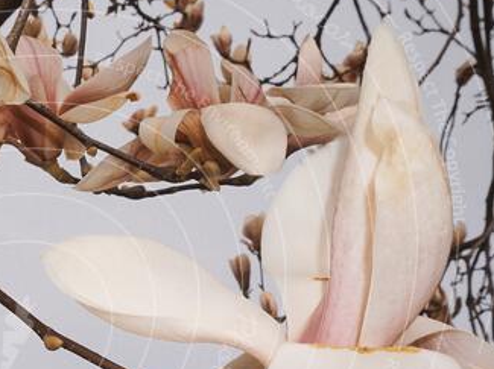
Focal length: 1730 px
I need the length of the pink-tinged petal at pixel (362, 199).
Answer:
9.3cm
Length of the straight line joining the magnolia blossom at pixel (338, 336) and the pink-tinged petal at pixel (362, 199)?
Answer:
4.0cm
